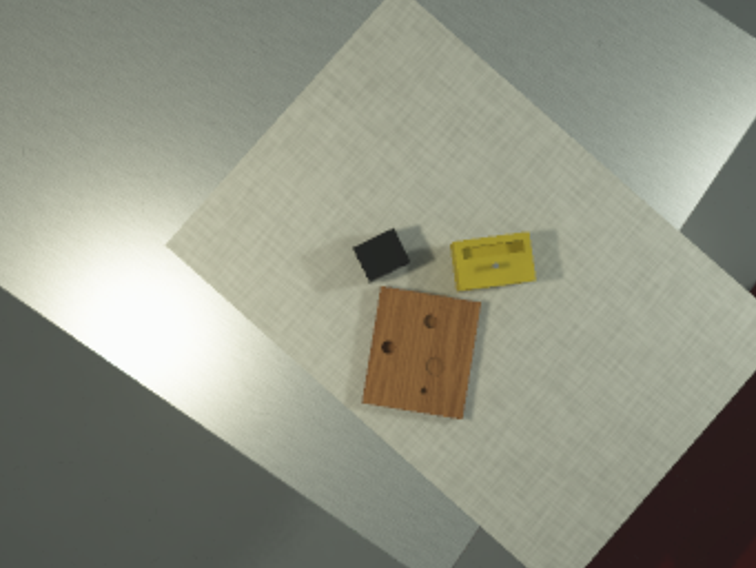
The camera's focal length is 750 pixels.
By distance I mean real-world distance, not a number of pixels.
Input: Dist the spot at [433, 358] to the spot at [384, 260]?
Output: 11.9 centimetres
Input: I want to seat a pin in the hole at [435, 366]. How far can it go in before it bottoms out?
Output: 0.4 centimetres
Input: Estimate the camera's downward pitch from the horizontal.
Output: 87°
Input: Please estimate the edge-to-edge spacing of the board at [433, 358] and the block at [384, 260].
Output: 0.8 centimetres
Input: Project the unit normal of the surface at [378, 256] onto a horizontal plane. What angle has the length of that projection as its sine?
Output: 0°
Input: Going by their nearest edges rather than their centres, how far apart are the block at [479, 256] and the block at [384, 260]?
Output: 4.7 centimetres
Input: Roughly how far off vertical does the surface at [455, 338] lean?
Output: 90°
